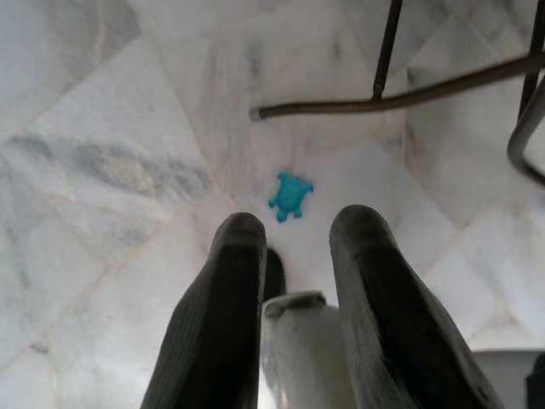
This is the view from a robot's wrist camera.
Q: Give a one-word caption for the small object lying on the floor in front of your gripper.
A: Turtle
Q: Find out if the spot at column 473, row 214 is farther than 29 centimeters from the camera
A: Yes
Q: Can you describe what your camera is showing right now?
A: My two gripper fingers point down at a small blue turtle-shaped object on a pale marble-like floor, with thin brown metal legs of some furniture at the upper right.
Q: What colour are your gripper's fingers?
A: My gripper's fingers are black.
